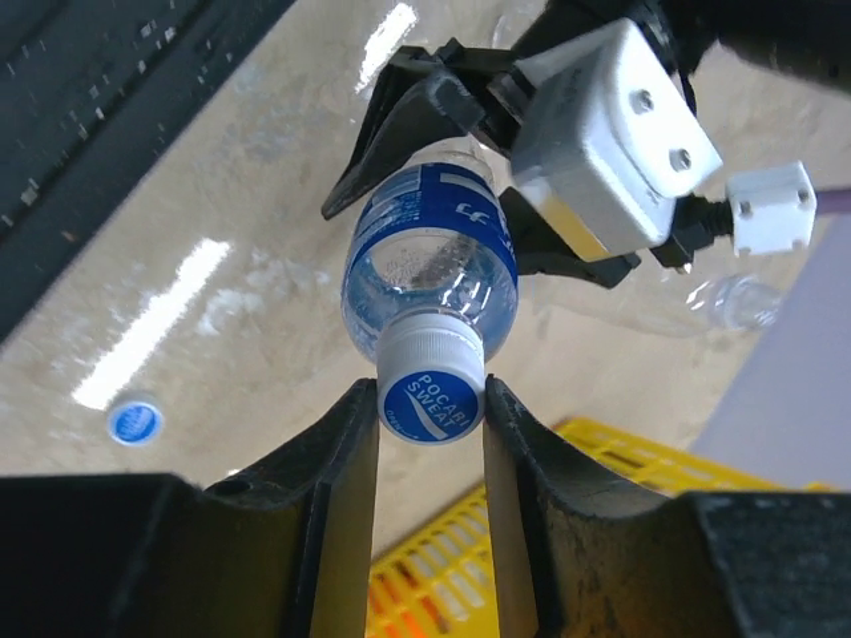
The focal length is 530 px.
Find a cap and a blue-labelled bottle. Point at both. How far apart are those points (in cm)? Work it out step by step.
Cap: pixel (430, 351), depth: about 13.2 cm
Blue-labelled bottle: pixel (430, 282), depth: about 16.2 cm
Difference across the image: about 2.0 cm
Depth difference = 16.2 - 13.2 = 3.0 cm
Total distance = sqrt(difference across the image^2 + depth difference^2) = sqrt(2.0^2 + 3.0^2) = 3.6 cm
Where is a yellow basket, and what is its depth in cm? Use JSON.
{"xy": [432, 584], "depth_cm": 41.1}
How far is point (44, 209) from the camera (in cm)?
27.7
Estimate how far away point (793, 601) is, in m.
0.031
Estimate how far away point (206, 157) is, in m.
0.311
